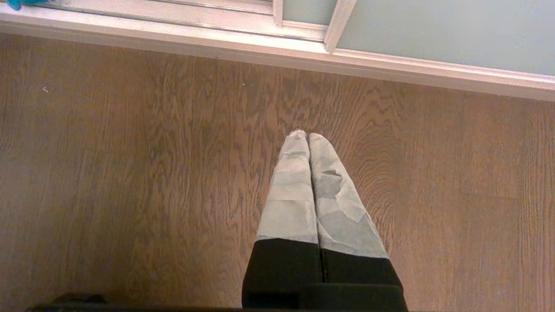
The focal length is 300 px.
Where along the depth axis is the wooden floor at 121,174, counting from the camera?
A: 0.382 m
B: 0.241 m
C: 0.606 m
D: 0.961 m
C: 0.606 m
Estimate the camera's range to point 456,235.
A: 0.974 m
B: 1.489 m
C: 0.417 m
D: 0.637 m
D: 0.637 m
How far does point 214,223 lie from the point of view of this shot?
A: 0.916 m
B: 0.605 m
B: 0.605 m
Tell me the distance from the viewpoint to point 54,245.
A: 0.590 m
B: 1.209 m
A: 0.590 m
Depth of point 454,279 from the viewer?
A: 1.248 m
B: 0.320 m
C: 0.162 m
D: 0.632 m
D: 0.632 m
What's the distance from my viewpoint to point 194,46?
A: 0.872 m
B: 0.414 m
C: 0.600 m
C: 0.600 m
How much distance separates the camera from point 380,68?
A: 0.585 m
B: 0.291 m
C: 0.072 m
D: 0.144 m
A: 0.585 m
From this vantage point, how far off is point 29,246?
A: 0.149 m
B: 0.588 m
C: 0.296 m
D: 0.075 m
B: 0.588 m
